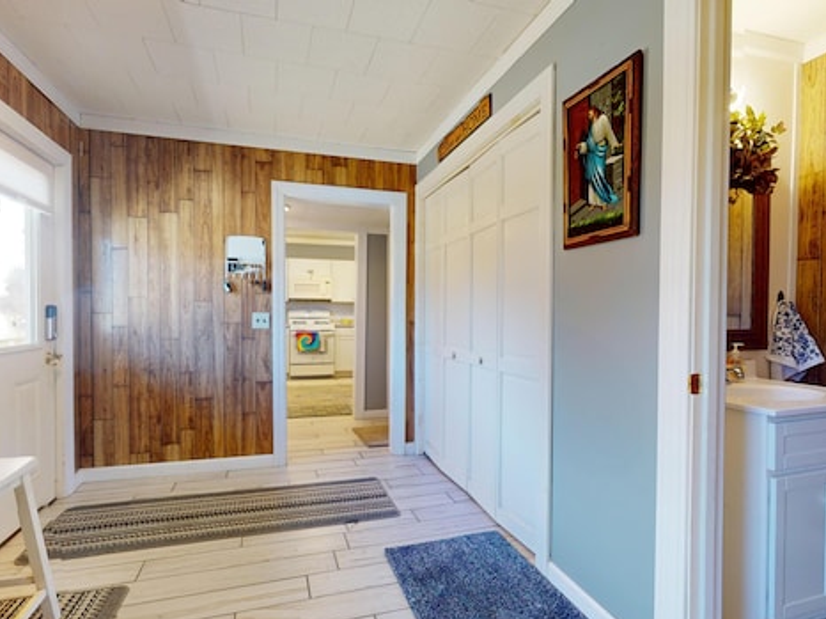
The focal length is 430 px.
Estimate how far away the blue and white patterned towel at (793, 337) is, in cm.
204.7
